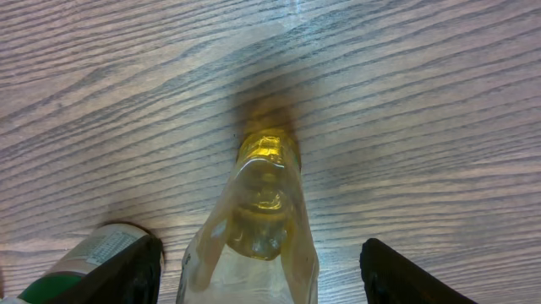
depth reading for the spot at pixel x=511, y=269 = 8.5 inches
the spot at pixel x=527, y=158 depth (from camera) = 7.5 inches
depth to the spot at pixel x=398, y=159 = 7.7 inches
